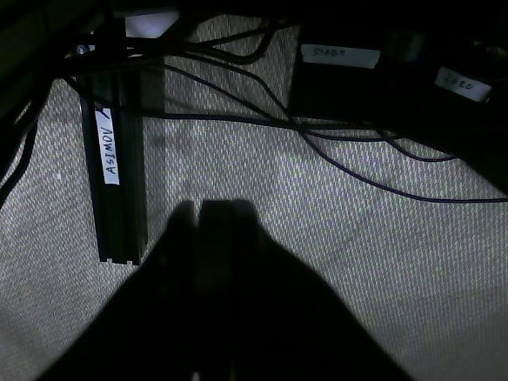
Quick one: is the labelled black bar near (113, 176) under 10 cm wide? Yes
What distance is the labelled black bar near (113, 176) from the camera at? The camera is 64.6 cm from the labelled black bar near (113, 176).
